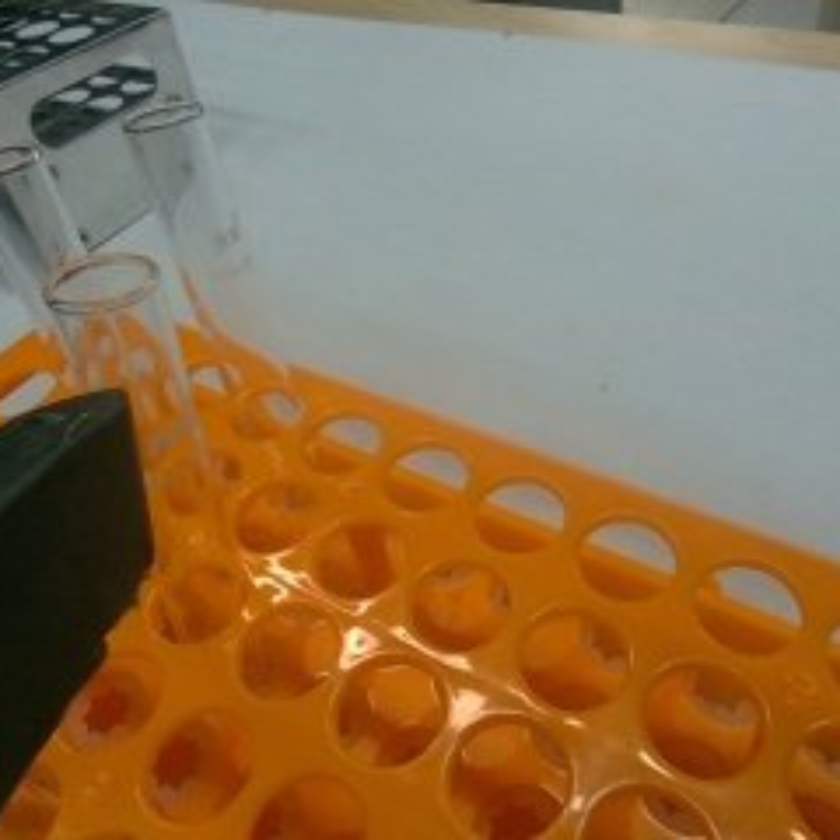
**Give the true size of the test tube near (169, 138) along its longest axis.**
6.2 cm

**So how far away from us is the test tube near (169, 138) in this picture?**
13.6 cm

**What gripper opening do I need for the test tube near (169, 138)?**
1.4 cm

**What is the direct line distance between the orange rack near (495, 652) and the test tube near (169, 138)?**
10.8 cm

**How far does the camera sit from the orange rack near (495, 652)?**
13.0 cm

